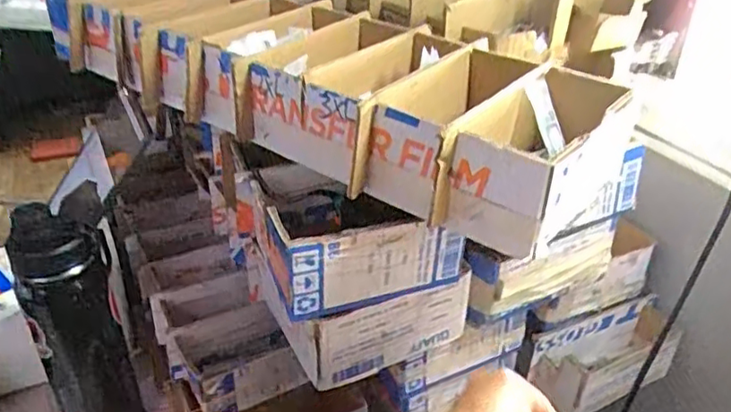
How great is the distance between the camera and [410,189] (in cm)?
46.6

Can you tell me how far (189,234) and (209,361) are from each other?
0.661 feet

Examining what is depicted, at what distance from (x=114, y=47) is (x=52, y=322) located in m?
0.272

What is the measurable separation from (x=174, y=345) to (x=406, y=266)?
0.271 meters

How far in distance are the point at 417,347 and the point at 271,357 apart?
0.147 metres

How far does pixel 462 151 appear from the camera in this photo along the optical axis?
0.424 m

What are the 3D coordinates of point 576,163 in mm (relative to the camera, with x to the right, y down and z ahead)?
(139, -28, 409)

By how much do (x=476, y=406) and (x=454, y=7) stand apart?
40.0 centimetres

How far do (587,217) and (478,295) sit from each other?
12.7cm

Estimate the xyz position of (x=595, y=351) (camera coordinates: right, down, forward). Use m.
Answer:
(0.293, 0.185, 0.786)

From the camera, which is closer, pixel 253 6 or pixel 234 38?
pixel 234 38

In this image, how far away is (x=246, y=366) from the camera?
588 mm

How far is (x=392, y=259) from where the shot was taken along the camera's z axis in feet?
1.610

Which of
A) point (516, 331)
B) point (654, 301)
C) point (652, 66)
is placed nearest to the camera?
point (516, 331)

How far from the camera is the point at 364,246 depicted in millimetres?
472

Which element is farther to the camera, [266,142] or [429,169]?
[266,142]

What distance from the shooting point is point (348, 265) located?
0.479 meters

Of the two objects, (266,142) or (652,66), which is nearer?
(266,142)

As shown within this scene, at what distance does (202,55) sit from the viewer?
0.574 m

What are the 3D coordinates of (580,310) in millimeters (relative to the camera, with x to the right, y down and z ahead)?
(253, 123, 729)

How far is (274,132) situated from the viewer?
1.815ft

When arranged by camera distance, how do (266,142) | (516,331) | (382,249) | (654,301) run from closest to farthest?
(382,249) < (266,142) < (516,331) < (654,301)

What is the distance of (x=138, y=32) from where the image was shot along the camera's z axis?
1.902 feet
